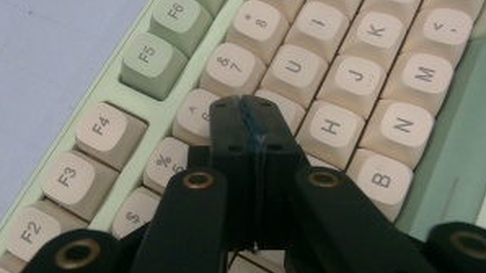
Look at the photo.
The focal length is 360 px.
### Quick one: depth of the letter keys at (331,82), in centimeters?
about 11.4 cm

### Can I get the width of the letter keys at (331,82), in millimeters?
about 16 mm

